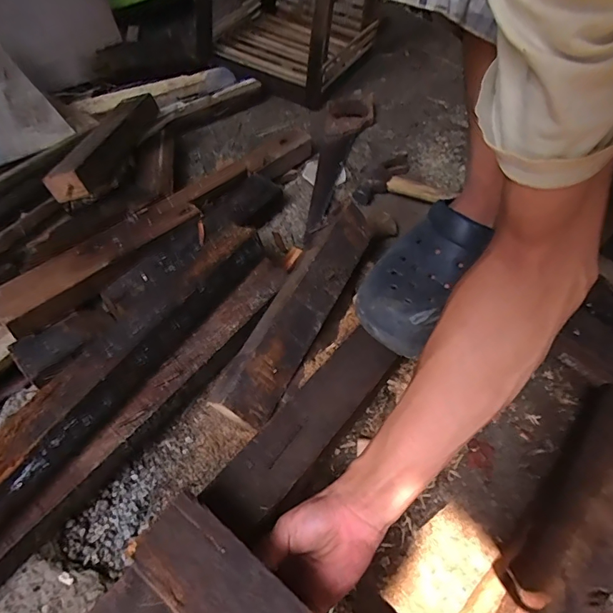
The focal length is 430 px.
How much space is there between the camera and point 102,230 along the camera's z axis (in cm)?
58.8

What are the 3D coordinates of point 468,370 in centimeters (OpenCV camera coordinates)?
(12.7, 5.0, 33.7)

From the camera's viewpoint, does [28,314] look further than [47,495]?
Yes

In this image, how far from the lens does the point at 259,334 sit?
520 millimetres

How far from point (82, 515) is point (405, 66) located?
3.901ft

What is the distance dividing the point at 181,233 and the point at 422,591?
522mm

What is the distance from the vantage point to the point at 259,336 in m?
0.52

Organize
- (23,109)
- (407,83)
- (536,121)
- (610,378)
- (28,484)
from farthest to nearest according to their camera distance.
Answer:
(407,83) > (23,109) > (610,378) > (28,484) > (536,121)

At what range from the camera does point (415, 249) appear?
48.2 cm

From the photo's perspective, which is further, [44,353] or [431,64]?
[431,64]

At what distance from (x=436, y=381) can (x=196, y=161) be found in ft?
2.10

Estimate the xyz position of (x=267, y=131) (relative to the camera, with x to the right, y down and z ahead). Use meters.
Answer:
(-0.079, -0.357, 0.872)

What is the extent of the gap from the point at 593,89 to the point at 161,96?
2.630ft

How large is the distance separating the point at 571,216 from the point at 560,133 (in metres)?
0.07

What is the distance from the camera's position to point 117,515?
1.504ft

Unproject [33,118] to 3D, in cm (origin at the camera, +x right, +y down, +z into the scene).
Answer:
(-42.5, -29.2, 66.6)

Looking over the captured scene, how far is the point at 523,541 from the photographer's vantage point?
419 millimetres

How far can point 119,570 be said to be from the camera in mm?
430

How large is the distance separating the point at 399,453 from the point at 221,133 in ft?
2.34

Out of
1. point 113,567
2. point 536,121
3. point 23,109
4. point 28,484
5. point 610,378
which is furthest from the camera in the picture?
point 23,109

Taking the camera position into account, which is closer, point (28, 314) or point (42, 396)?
point (42, 396)

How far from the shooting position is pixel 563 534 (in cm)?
39.3

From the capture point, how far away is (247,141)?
85.1 centimetres
